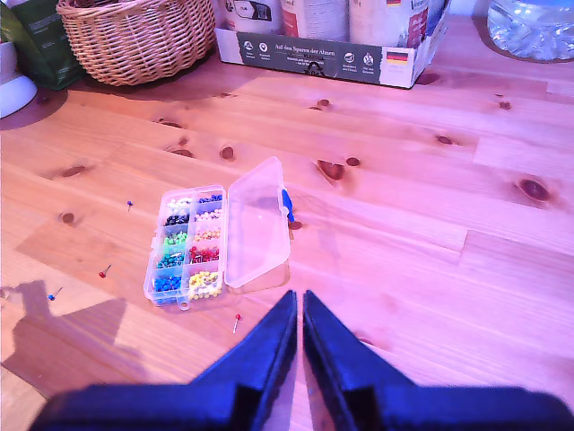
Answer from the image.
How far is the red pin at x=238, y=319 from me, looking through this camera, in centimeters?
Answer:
roughly 32.8 centimeters
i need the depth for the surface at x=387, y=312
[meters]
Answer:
roughly 0.318 meters
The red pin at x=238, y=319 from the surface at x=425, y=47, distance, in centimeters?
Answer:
roughly 41.5 centimeters
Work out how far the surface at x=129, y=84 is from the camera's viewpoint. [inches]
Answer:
roughly 24.8 inches
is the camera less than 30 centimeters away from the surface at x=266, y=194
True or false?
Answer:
false
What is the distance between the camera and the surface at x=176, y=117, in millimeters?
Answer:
roughly 552 millimeters
